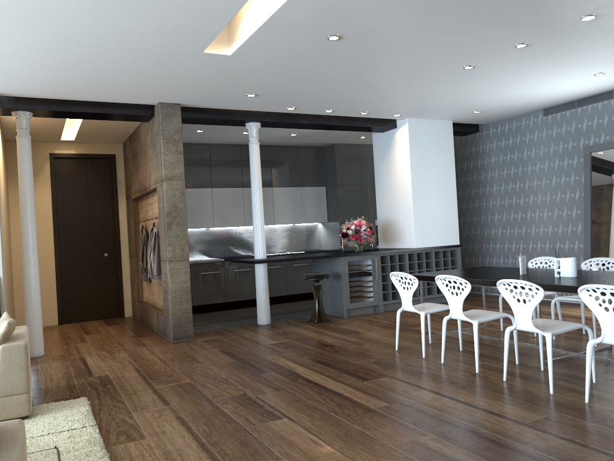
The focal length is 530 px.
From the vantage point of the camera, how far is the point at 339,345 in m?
5.94

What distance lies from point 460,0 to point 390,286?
4882 millimetres

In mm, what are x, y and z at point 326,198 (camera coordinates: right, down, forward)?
(395, -650, 10778)

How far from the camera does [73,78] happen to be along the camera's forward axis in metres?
5.47

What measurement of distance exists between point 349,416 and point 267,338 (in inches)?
119

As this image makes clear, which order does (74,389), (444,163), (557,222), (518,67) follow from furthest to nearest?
1. (444,163)
2. (557,222)
3. (518,67)
4. (74,389)

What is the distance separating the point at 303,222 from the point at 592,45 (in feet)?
20.2

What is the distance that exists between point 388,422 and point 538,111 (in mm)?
6581

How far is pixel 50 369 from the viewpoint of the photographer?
219 inches

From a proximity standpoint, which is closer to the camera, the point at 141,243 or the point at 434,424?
the point at 434,424

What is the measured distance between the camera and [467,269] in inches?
251

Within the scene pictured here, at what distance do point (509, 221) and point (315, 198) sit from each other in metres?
3.68

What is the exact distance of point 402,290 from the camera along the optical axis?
5415mm

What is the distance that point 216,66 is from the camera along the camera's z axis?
5.35 m

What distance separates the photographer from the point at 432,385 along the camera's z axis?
425cm

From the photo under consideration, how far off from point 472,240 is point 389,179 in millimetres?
2136

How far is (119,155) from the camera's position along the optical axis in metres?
9.16

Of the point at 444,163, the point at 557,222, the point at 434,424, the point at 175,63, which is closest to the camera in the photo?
the point at 434,424

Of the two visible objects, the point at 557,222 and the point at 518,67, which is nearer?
the point at 518,67

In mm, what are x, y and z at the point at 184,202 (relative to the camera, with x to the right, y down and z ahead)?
(-1547, -352, 6710)

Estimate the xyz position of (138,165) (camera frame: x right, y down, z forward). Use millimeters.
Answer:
(-2552, -975, 8041)

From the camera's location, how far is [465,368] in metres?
4.70

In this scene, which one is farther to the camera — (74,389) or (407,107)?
(407,107)
